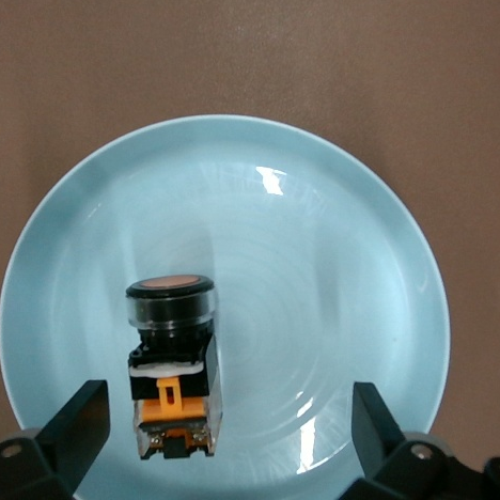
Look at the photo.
Is the blue plate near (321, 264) sitting left or right of the fingertips? Answer: Right.
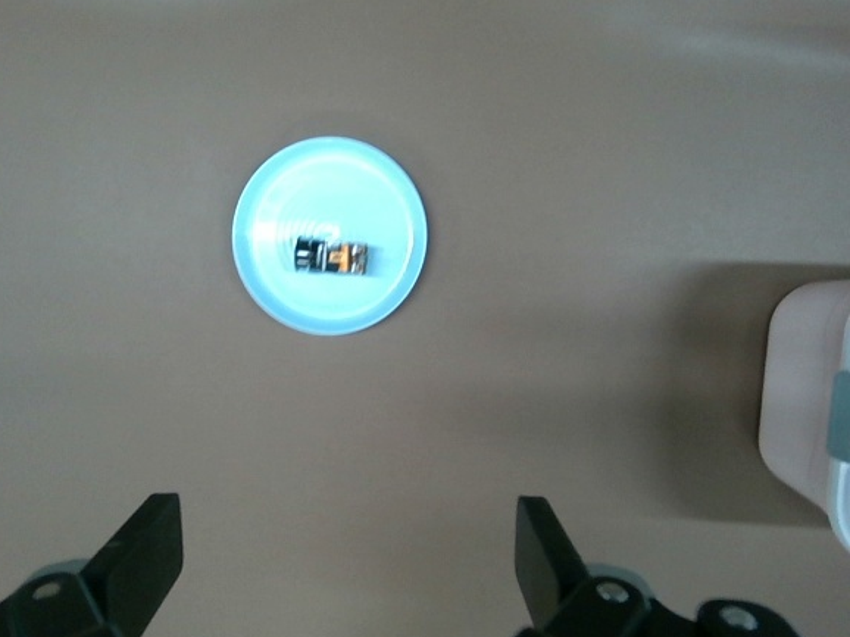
Is the blue plate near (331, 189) sitting left or right of the fingertips? Answer: Left.
